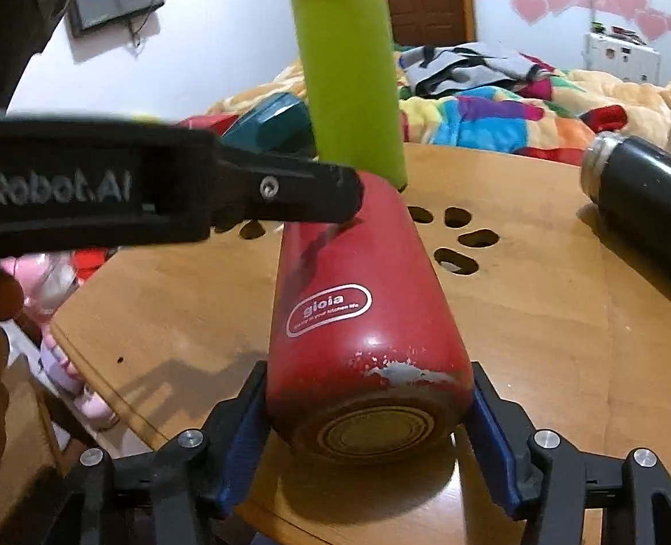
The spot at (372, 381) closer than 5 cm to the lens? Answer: nope
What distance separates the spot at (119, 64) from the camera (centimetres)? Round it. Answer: 100 cm
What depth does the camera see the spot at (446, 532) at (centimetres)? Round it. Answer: 9 cm
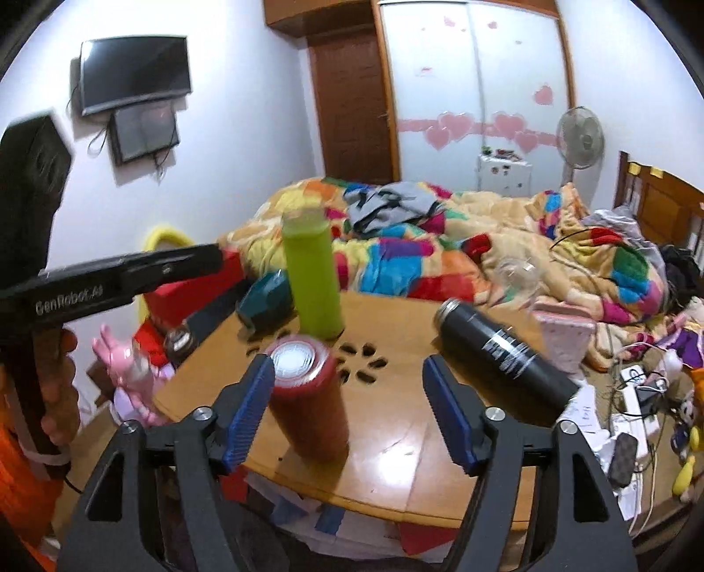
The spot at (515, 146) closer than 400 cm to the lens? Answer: yep
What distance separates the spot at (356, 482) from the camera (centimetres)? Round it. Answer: 21 cm
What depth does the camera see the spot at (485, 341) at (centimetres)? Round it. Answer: 27 cm
